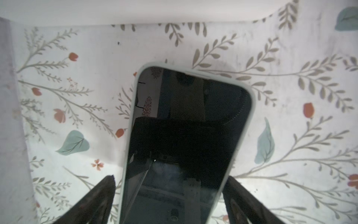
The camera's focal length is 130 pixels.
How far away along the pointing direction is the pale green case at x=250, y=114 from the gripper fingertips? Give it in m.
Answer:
roughly 0.010m
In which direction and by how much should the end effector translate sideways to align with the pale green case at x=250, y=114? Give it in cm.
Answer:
right 5.4cm
